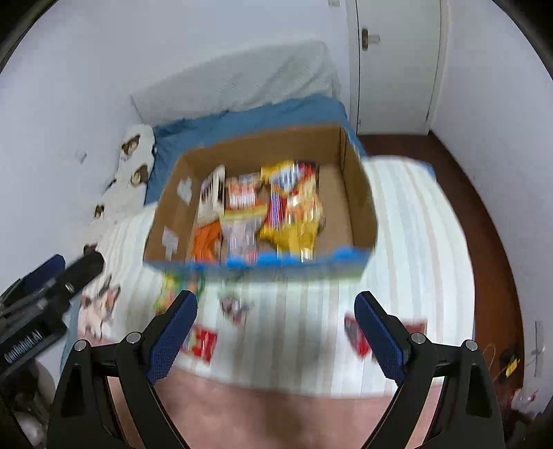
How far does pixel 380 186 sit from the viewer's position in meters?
0.417

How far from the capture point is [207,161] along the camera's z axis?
458mm

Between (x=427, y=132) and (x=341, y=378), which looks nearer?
(x=341, y=378)

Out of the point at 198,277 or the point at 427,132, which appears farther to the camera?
the point at 427,132

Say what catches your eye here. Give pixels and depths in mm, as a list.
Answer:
- cardboard box [359, 203]: 335 mm

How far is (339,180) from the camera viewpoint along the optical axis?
44.0 centimetres

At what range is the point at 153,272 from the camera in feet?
1.376

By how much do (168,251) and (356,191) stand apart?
37.4 centimetres

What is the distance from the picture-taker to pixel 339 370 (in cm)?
27.6

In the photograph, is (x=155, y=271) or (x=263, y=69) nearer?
(x=155, y=271)

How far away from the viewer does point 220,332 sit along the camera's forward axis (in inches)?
13.45

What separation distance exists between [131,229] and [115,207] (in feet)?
2.888

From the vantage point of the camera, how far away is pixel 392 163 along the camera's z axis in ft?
1.452

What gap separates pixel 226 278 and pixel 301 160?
29.4 cm

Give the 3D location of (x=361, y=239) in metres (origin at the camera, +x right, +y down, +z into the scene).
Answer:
(0.139, 0.007, 0.325)

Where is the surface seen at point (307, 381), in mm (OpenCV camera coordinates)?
(51, 233, 278)

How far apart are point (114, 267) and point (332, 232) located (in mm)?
553

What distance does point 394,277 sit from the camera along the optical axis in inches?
12.65
